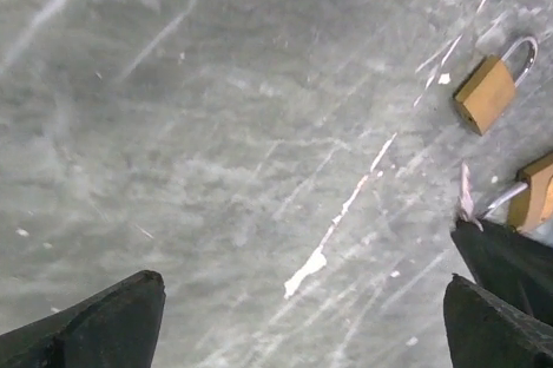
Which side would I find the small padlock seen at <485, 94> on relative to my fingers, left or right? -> right
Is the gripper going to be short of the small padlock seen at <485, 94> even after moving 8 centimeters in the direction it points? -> yes
